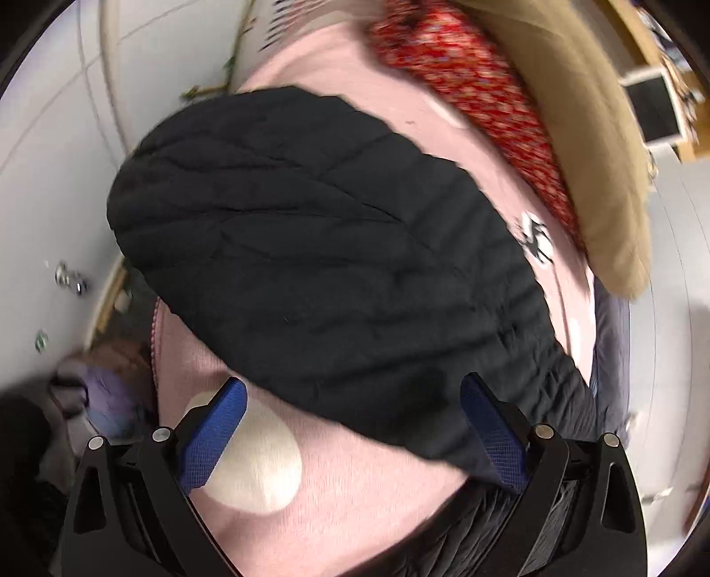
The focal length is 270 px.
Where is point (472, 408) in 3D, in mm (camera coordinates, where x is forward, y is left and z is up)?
(99, -49, -45)

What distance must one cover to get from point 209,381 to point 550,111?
0.376 meters

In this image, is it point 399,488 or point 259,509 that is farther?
point 399,488

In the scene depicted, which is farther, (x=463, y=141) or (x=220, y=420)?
(x=463, y=141)

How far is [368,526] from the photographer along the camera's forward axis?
0.365ft

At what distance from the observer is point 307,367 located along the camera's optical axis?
10.8 centimetres

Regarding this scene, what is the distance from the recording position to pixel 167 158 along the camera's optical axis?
9.6 cm

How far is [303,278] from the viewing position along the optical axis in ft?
0.361

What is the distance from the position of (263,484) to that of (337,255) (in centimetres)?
10.8

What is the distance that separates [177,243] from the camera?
0.095 m

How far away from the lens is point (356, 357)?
11.5 centimetres

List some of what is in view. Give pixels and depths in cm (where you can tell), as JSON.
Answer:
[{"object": "pink bed sheet", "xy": [355, 496], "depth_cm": 11.2}, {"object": "red patterned cushion", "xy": [479, 89], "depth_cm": 19.5}, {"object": "tan pillow", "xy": [577, 147]}]

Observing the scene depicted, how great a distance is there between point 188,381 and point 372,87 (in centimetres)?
22.8

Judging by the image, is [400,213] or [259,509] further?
[400,213]

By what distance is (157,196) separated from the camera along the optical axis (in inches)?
3.60

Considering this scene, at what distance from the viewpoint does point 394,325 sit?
0.123m

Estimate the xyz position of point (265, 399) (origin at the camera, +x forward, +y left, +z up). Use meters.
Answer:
(0.107, 0.037, -0.042)

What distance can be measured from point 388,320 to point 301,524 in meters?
0.110
